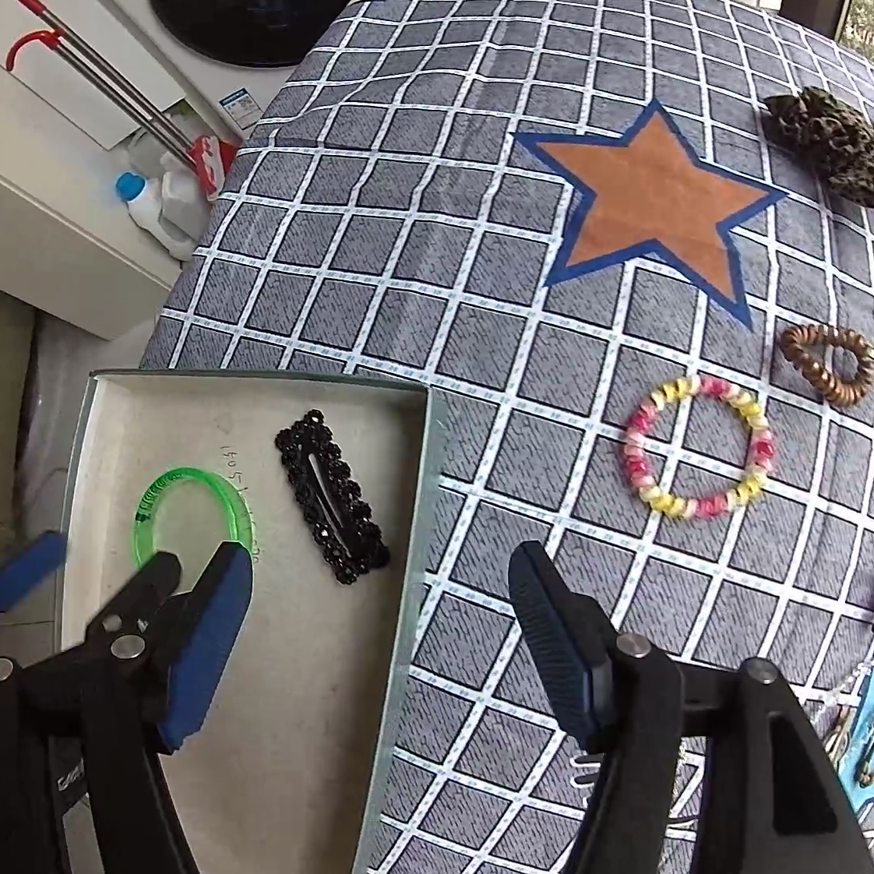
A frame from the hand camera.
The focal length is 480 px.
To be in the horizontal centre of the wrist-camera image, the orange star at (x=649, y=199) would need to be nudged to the left.
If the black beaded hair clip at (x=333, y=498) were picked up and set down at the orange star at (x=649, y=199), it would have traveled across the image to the right.
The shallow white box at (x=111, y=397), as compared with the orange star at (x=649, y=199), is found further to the left in the image.
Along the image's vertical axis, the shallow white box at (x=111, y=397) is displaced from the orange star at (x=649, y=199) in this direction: down.
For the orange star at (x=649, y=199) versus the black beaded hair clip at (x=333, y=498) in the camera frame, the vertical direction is up.
